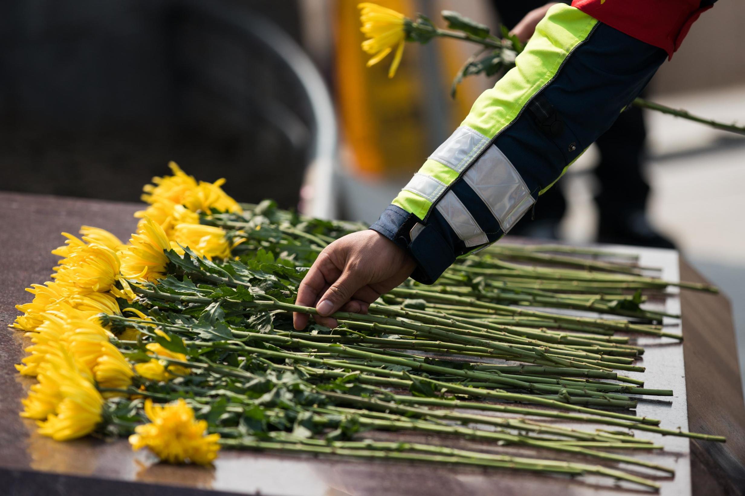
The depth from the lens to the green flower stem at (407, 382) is 1.1 m.
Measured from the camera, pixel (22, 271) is 1.4 m away.
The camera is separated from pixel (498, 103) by 1.2 m.
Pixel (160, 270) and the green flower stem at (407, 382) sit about 0.3 m from each other.
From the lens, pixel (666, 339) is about 1.4 m away.
